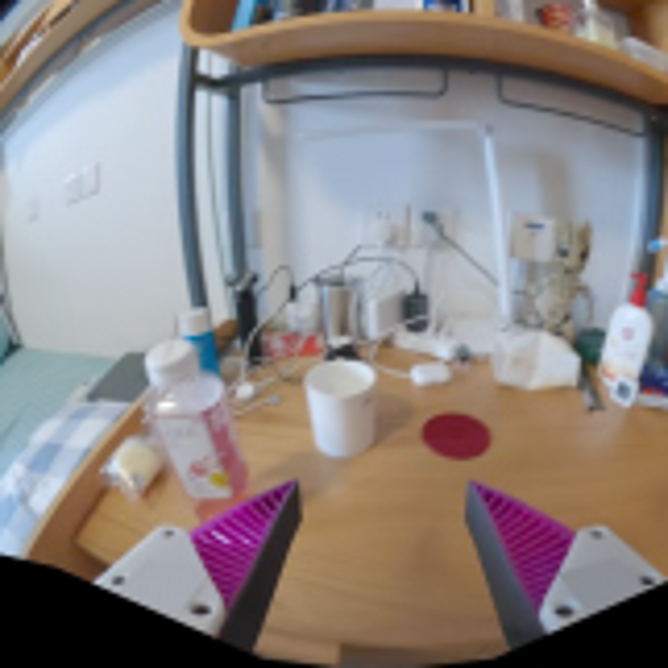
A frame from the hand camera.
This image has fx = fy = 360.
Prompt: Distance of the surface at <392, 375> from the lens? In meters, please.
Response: 0.58 meters from the camera.

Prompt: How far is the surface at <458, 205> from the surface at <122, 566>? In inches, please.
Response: Just about 29 inches.

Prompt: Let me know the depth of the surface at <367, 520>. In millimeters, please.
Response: It's roughly 335 millimeters from the lens.

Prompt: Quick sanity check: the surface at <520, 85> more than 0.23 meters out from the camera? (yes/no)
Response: yes

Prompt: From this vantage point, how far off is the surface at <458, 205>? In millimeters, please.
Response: Approximately 653 millimeters.

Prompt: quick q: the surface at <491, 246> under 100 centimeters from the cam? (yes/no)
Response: yes

